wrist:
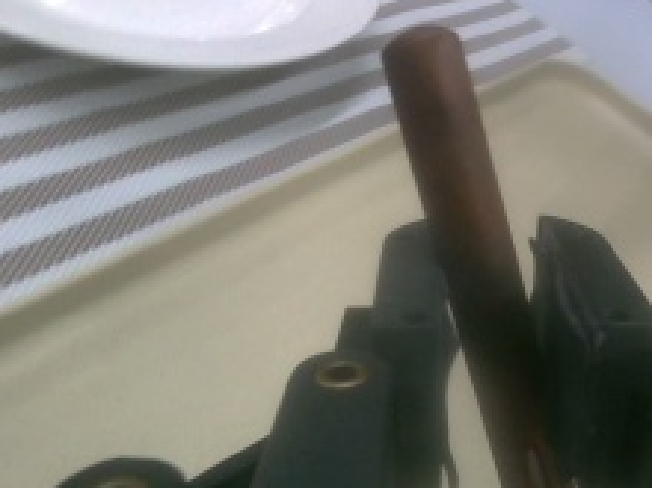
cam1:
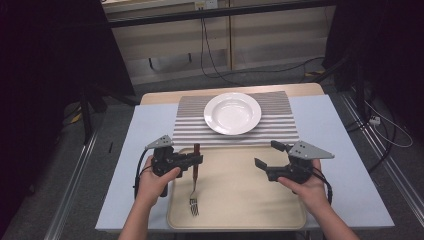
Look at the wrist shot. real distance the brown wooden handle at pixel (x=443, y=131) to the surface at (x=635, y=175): 282mm
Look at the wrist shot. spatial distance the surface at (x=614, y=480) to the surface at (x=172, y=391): 134mm
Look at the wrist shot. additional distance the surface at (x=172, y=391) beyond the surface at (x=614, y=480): 111mm
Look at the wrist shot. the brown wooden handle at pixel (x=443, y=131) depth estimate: 69mm
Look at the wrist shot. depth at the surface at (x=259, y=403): 186mm
